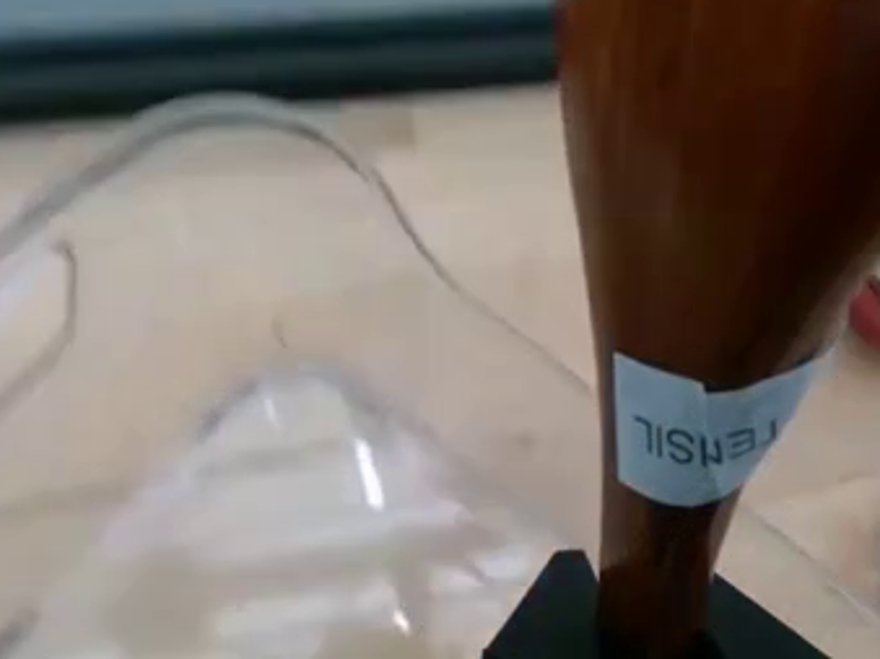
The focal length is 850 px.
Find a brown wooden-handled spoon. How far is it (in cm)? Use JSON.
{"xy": [787, 89], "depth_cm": 5.1}
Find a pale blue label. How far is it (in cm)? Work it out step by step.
Location: (694, 431)
Edges: (617, 428), (780, 432)
Span in the image = √((780 - 617)² + (432 - 428)²) = 163 px
Actual span ≈ 1.3 cm
Depth = focal length · actual span / span in the image = 850 · 1.3 / 163 = 6.8 cm
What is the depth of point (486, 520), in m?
0.250
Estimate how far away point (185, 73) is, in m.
0.249
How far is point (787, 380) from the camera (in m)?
0.065
